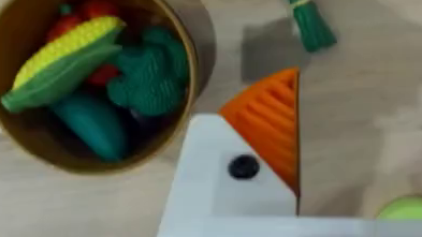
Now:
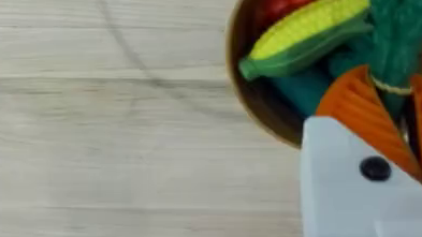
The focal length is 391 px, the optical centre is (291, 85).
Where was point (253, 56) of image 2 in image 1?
[13, 88]
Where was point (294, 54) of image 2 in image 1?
[47, 79]
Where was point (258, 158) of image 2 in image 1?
[96, 200]
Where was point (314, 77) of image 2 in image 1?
[85, 102]
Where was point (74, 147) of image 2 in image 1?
out of view
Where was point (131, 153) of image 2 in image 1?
out of view
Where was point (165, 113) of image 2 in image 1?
out of view
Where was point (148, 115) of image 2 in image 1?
out of view
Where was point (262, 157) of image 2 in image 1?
[100, 198]
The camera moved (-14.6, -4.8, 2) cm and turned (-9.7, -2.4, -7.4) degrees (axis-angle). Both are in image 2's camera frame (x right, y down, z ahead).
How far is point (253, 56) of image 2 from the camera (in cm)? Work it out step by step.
Match in image 1: (13, 88)
Lens distortion: small
Corrected for the turn = (13, 88) rotated by (9.7, 2.4, 7.4) degrees = (38, -13)
Disparity in x = 38 - 253 = -215 px
Pixels from centre = 38 - 291 = -253 px
Depth = (focal length * move right - pixels from centre * move ahead) / disparity = (391 * (-14.6) - (-253) * 2) / (-215) = (-5708.6 - (-506)) / (-215) = -5202.6 / (-215) = 24.2 cm
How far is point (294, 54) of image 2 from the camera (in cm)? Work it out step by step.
Match in image 1: (47, 79)
Lens distortion: small
Corrected for the turn = (47, 79) rotated by (9.7, 2.4, 7.4) degrees = (71, -17)
Disparity in x = 71 - 294 = -223 px
Pixels from centre = 71 - 291 = -220 px
Depth = (focal length * move right - pixels from centre * move ahead) / disparity = (391 * (-14.6) - (-220) * 2) / (-223) = (-5708.6 - (-440)) / (-223) = -5268.6 / (-223) = 23.6 cm
